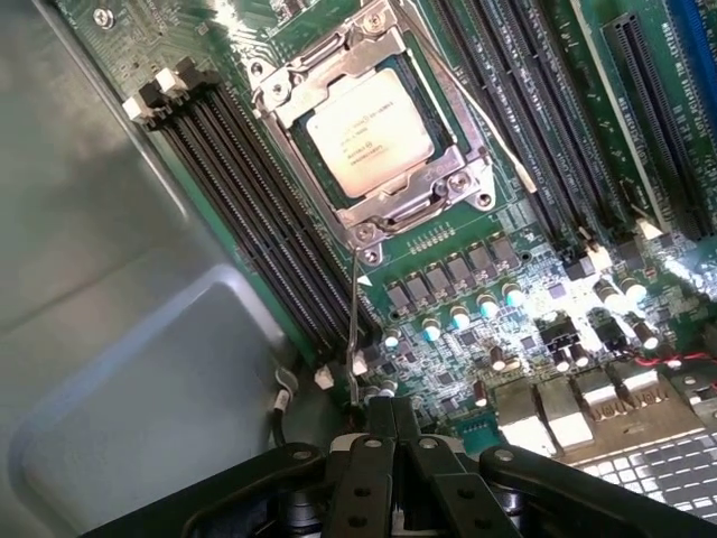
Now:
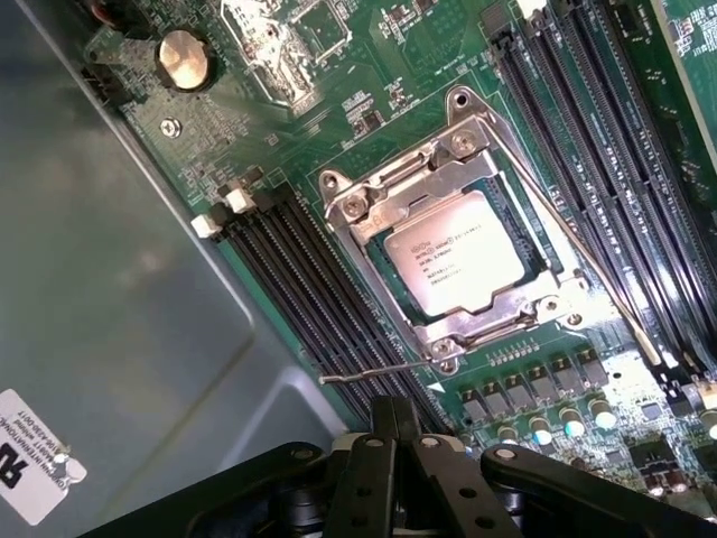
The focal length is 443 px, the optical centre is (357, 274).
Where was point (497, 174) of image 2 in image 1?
[405, 51]
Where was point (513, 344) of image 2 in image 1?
[431, 230]
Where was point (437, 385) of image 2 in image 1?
[364, 278]
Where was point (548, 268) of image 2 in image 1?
[454, 143]
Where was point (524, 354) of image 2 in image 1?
[442, 240]
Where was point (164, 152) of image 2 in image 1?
[97, 46]
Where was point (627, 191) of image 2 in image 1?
[522, 69]
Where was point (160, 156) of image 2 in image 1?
[94, 49]
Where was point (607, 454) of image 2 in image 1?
[522, 340]
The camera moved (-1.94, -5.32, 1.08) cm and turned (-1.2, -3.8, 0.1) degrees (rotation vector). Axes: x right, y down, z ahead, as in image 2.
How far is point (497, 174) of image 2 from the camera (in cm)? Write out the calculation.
Same point in image 1: (405, 51)
Lens distortion: small
With the camera's turn undone = (405, 51) rotated by (1.2, 3.8, -0.1) degrees = (435, 37)
Disparity in y = 37 - 174 = -137 px
Pixels from centre = 37 - 274 = -237 px
Depth = (focal length × move down - pixels from centre × move ahead) / disparity = (443 × (-5.32) - (-237) × 1.08) / (-137) = (-2356.76 - (-255.96)) / (-137) = -2100.8 / (-137) = 15.3 cm
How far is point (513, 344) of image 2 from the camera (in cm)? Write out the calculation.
Same point in image 1: (431, 230)
Lens distortion: small
With the camera's turn undone = (431, 230) rotated by (1.2, 3.8, -0.1) degrees = (462, 220)
Disparity in y = 220 - 344 = -124 px
Pixels from centre = 220 - 274 = -54 px
Depth = (focal length × move down - pixels from centre × move ahead) / disparity = (443 × (-5.32) - (-54) × 1.08) / (-124) = (-2356.76 - (-58.32)) / (-124) = -2298.44 / (-124) = 18.5 cm
